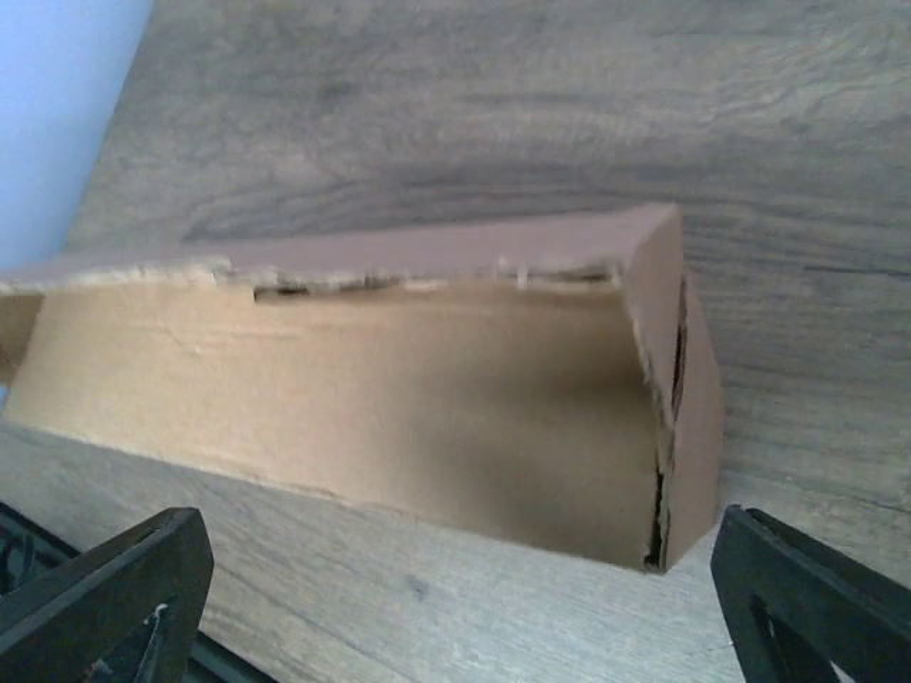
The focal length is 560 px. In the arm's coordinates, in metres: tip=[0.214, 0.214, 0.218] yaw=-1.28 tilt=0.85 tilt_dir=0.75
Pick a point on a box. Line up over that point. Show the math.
Box: pixel (504, 380)
Where the gripper would land: (518, 537)
Error right in the picture ≈ -0.002 m
Error up in the picture ≈ 0.034 m
Picture right, in the arm's axes = (cos(yaw), sin(yaw)) = (cos(-1.28), sin(-1.28)) = (0.287, -0.958)
Picture up, in the arm's axes = (-sin(yaw), cos(yaw)) = (0.958, 0.287)
Move = error right × picture right + error up × picture up = -0.002 × (0.287, -0.958) + 0.034 × (0.958, 0.287) = (0.032, 0.012) m
Target = tip + move = (0.214, 0.214) + (0.032, 0.012) = (0.246, 0.226) m
Length of the move = √(0.032² + 0.012²) = 0.034 m
Lined up to begin with (within 0.02 m)? 0.034 ≥ 0.02, so no
